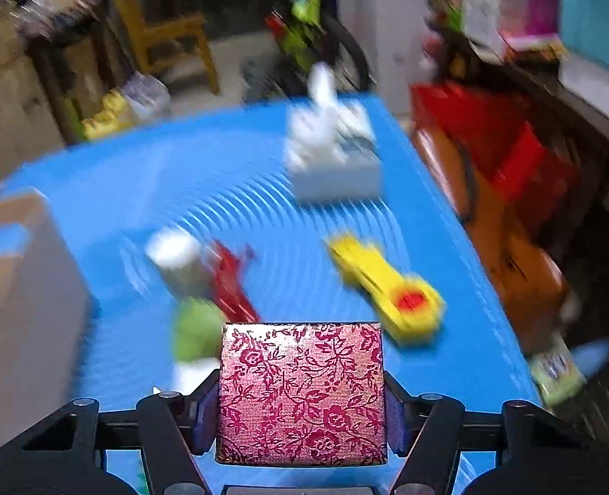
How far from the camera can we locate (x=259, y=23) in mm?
2750

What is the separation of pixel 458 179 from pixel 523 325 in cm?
29.8

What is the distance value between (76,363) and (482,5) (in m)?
1.05

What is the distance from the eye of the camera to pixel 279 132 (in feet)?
1.70

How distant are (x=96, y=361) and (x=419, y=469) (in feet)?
0.97

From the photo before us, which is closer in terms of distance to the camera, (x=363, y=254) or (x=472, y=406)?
(x=472, y=406)

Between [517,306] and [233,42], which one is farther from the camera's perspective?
[233,42]

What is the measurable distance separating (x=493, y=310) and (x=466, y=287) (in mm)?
30

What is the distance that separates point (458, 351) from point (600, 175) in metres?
0.52

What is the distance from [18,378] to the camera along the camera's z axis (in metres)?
0.20

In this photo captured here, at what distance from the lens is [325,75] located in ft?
1.27

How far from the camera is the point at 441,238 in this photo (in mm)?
342

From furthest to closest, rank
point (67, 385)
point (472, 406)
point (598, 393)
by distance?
1. point (598, 393)
2. point (67, 385)
3. point (472, 406)

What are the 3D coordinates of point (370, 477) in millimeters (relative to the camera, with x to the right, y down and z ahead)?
(37, 125, 185)

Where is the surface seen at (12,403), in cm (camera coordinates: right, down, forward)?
(-18.8, 9.3, 18.4)

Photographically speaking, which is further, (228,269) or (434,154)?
(434,154)

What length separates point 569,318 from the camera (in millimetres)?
718

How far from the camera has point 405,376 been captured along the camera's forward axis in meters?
0.25

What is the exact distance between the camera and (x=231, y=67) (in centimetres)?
222.5

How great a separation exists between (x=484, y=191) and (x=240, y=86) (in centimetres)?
162.5

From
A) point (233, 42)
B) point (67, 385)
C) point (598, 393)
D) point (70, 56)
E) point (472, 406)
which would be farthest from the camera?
point (233, 42)

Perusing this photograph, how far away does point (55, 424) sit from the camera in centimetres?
7.1

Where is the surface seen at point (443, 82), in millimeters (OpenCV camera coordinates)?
(433, -532, 1109)
